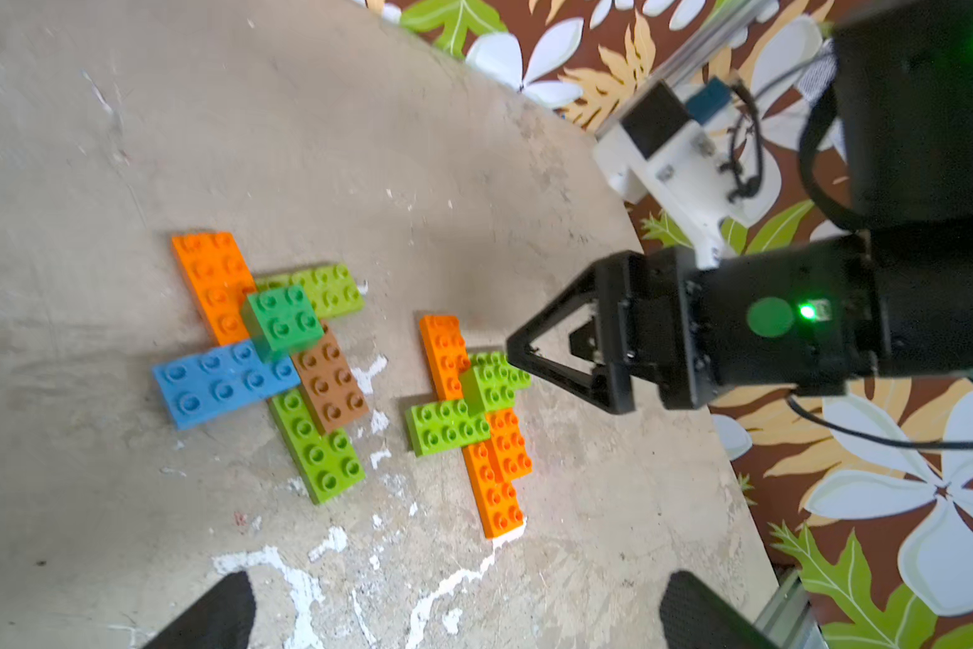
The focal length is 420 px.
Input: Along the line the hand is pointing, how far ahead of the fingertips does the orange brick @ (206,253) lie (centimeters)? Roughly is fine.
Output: 18 cm
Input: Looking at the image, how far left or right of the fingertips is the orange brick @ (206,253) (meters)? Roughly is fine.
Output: 0.15 m left
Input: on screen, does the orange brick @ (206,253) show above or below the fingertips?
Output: above
